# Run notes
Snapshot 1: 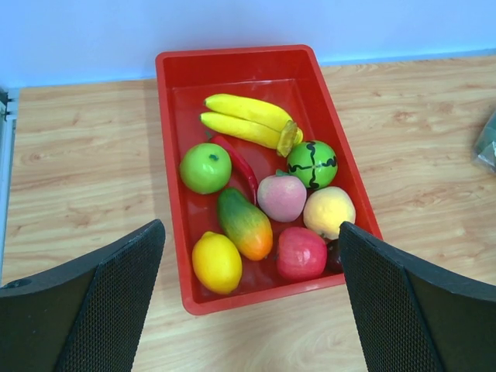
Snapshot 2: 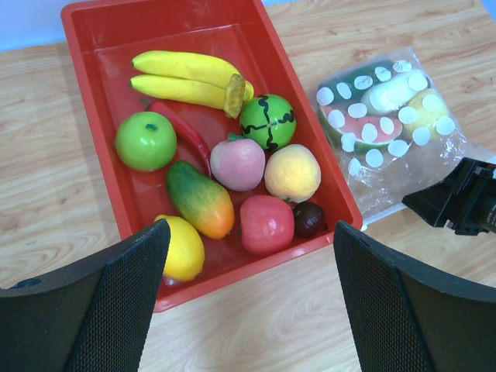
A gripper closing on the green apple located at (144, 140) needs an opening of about 3.1 inches.
